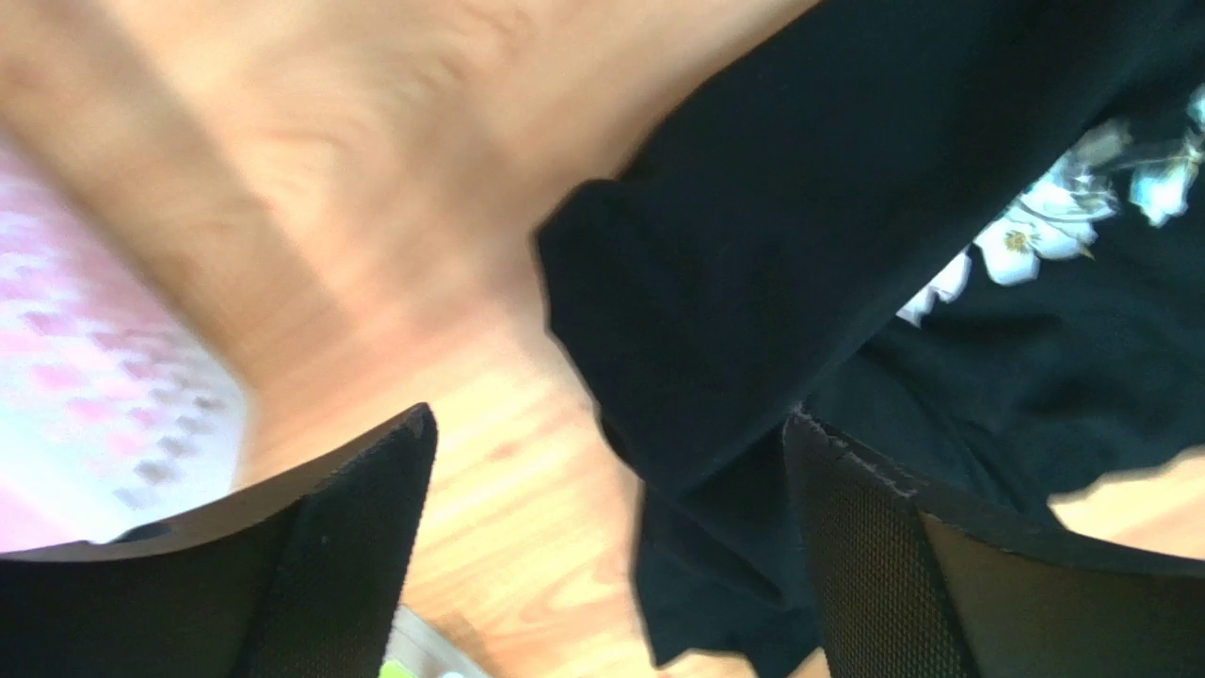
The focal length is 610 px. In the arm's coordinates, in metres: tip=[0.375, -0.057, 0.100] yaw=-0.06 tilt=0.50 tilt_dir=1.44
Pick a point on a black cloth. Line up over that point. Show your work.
Black cloth: at (830, 168)
Where the gripper would land: (605, 378)
Error right in the image ≈ 0.066 m
Error up in the image ≈ 0.057 m
Image right, in the arm's axes = (cos(yaw), sin(yaw)) = (cos(-0.06), sin(-0.06)) = (0.998, -0.060)
Image up, in the arm's axes = (-sin(yaw), cos(yaw)) = (0.060, 0.998)
Move = error right × image right + error up × image up = 0.066 × (0.998, -0.060) + 0.057 × (0.060, 0.998) = (0.069, 0.053) m
New position = tip + move = (0.375, -0.057) + (0.069, 0.053) = (0.444, -0.004) m
Distance to move = √(0.069² + 0.053²) = 0.087 m
Lined up to begin with (within 0.02 m)? 0.087 ≥ 0.02, so no
